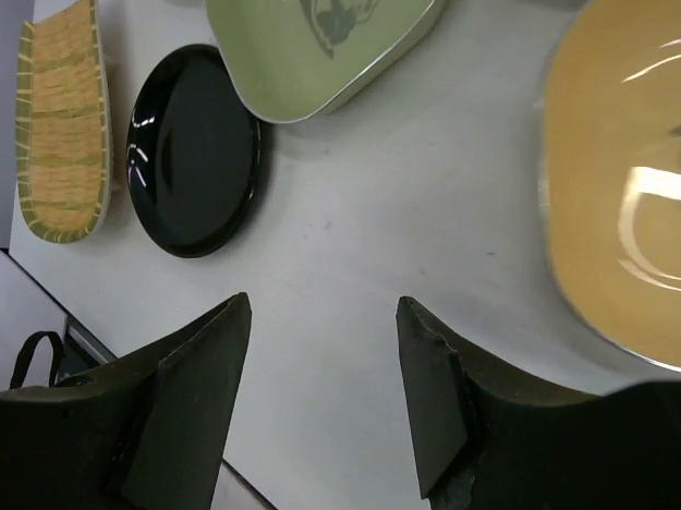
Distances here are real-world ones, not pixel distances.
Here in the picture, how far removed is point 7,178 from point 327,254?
51.0 centimetres

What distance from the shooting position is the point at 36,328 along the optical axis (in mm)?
501

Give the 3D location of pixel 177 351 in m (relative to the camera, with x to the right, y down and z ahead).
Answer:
(-0.036, 0.021, 0.093)

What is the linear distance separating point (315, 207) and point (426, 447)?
18.7 cm

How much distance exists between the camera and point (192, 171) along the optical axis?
1.050 ft

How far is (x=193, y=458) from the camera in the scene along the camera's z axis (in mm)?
93

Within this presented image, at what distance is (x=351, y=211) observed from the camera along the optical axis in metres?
0.255

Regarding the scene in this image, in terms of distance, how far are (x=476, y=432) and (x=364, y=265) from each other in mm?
188

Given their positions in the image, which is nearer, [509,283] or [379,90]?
[509,283]

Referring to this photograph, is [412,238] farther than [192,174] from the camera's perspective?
No

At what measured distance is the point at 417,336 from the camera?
113mm

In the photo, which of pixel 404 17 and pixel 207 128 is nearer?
pixel 404 17

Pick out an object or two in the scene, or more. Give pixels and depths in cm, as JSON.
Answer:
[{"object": "ribbed yellow plate", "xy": [63, 117], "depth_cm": 41.2}, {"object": "yellow squarish plate", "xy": [624, 201], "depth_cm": 17.6}]

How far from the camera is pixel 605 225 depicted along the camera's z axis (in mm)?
178

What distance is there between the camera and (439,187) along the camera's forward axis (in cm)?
22.4

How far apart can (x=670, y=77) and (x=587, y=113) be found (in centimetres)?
3.1

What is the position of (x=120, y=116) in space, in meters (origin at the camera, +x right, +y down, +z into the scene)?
(-0.200, -0.126, 0.386)

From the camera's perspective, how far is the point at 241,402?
314 mm
